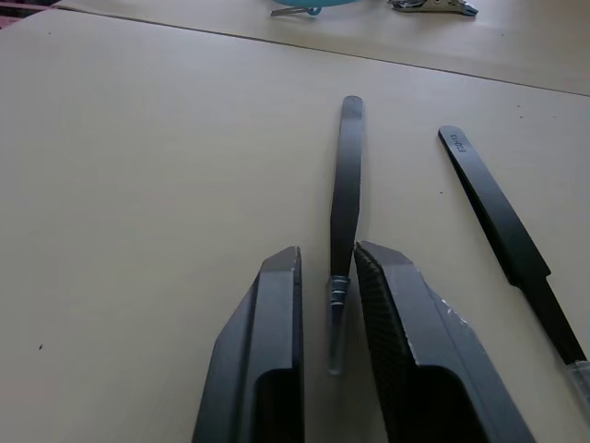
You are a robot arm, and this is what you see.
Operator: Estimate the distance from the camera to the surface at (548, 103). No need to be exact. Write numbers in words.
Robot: One hundred eighty-four millimetres
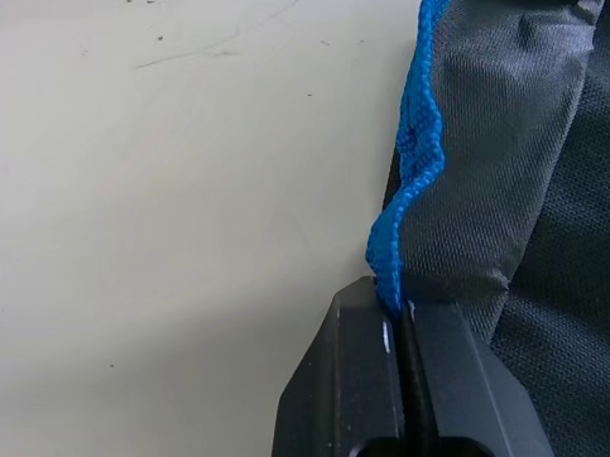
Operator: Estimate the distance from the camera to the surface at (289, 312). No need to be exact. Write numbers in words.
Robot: One hundred four millimetres
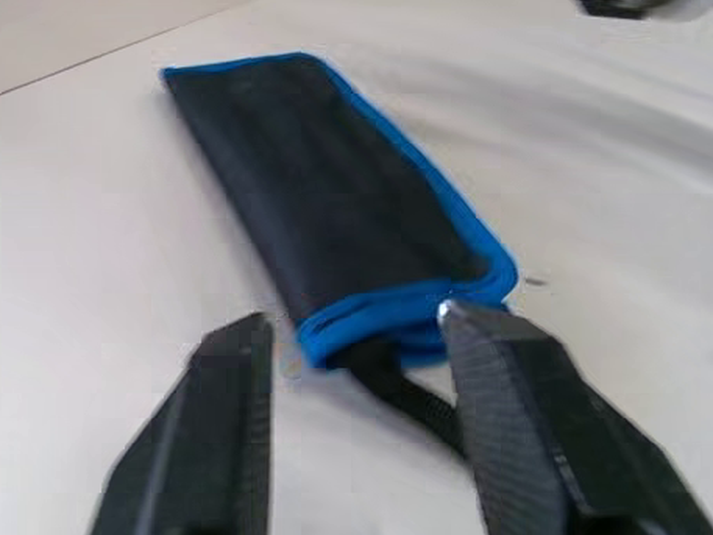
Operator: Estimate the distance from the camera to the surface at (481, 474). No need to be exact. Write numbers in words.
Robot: Eighty-three millimetres
